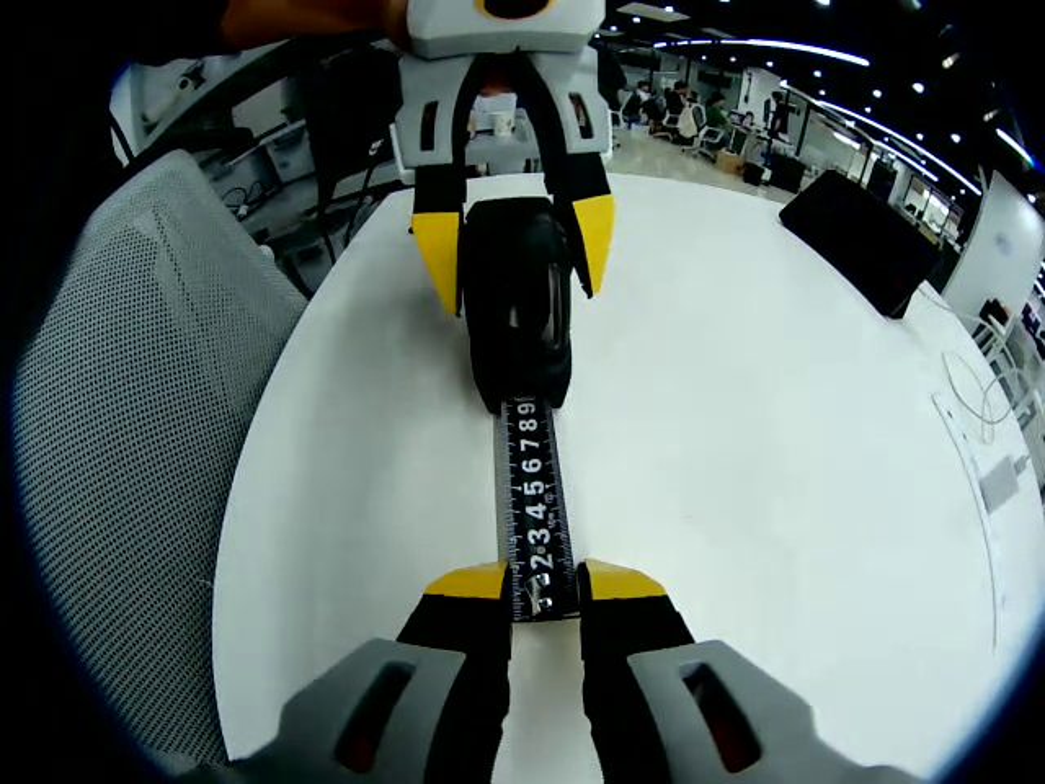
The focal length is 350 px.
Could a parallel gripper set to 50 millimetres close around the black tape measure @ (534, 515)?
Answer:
Yes.
